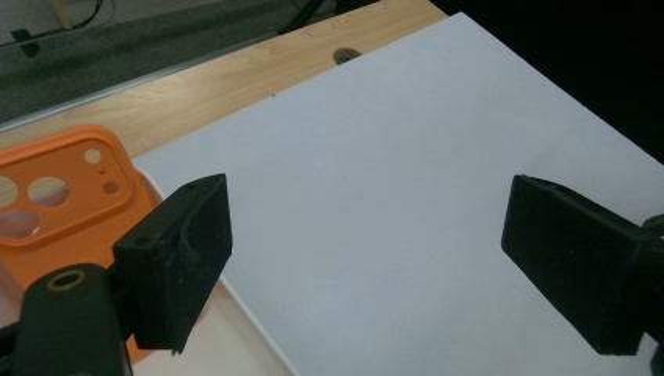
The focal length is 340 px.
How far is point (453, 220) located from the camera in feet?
1.187

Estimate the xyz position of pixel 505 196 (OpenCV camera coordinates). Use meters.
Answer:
(0.201, 0.010, 0.393)

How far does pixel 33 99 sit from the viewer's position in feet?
3.606

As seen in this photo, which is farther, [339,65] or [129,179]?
[339,65]

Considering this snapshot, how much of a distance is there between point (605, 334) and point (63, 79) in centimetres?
152.2

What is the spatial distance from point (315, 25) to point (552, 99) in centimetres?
37.3

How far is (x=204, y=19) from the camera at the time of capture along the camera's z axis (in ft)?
4.765

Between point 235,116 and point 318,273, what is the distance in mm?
190

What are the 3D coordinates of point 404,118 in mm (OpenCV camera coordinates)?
(90, -87, 421)

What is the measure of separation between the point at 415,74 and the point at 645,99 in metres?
0.560

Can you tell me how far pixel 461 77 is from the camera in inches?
19.15

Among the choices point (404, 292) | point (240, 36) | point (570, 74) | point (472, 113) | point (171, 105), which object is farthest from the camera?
point (240, 36)

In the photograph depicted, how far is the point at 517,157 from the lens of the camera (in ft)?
1.408

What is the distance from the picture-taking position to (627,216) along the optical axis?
0.419 metres

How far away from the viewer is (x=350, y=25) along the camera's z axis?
0.528 metres

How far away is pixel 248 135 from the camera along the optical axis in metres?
0.358

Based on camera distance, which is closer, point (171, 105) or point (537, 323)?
point (537, 323)
